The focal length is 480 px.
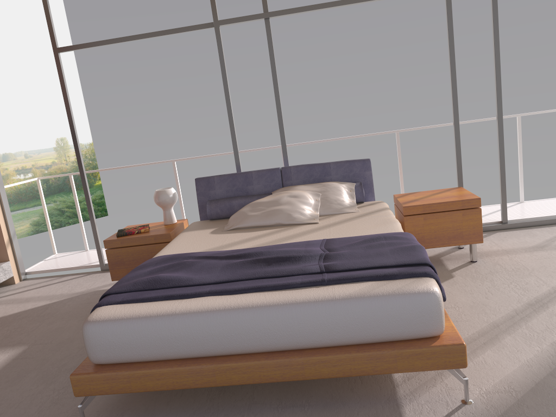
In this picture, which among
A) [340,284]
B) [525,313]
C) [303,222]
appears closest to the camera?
[340,284]

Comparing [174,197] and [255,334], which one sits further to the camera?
[174,197]

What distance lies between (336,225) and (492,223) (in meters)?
2.15

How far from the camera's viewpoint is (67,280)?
5.24 m

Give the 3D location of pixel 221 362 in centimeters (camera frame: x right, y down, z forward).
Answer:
(-28, 76, 237)

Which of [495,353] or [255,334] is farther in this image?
[495,353]

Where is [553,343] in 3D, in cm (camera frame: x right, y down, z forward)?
(154, 75, 269)

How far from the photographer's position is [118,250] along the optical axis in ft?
14.2

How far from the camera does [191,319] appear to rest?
2.38 m

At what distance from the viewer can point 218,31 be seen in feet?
15.5

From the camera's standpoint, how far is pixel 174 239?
4.00 meters

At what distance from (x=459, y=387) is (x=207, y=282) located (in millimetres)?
1423

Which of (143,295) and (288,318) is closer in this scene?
(288,318)

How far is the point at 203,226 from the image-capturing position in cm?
429

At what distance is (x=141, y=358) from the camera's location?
8.04ft

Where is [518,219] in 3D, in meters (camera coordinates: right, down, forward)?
(2.46, 0.11, 4.92)

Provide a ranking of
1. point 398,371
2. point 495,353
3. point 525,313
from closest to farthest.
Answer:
point 398,371 → point 495,353 → point 525,313

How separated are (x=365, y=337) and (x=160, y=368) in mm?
1024

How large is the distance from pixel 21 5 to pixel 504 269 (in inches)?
909

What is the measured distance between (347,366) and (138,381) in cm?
105

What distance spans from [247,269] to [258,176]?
188 cm

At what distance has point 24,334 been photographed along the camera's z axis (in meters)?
3.90

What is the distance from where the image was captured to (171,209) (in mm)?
4603
